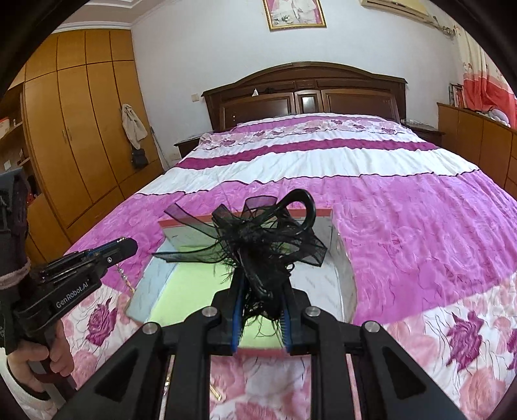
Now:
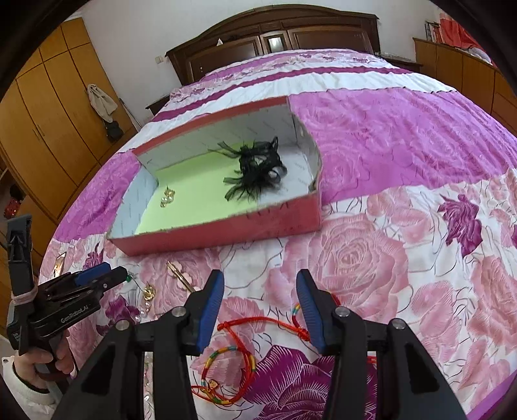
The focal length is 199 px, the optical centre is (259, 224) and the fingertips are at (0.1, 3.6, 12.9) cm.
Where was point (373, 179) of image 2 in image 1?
[397, 304]
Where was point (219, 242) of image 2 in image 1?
[244, 351]
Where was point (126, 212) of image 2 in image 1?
[145, 287]
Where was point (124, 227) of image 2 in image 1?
[142, 303]
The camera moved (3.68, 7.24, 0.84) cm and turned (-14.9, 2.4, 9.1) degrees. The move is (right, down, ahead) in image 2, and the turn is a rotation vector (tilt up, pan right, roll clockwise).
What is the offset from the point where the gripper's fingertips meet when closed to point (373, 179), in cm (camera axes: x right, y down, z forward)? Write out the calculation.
Match in image 1: (397, 304)
Lens distortion: too large to triangulate
Depth ≈ 19.8 cm
Right of the camera ≈ 13.2 cm
Down from the camera ≈ -5.2 cm
Offset = (right, down, depth) - fingertips = (13.2, -5.2, 19.8) - (0.1, 3.6, 12.9) = (13.1, -8.8, 6.9) cm
Would the fingertips close on that exact spot? no
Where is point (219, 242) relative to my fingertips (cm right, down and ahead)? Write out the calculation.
Match in image 1: (244, 351)
Lens distortion: too large to triangulate
Depth ≈ 19.6 cm
Right of the camera = (x - centre x) × depth / focal length = (219 - 259) × 19.6 / 199 = -3.9 cm
Down from the camera = (y - centre y) × depth / focal length = (242 - 224) × 19.6 / 199 = 1.8 cm
Offset = (right, down, depth) - fingertips = (-3.9, 1.8, 19.6) - (0.1, 3.6, 12.9) = (-4.0, -1.8, 6.7) cm
Would the fingertips close on that exact spot? no
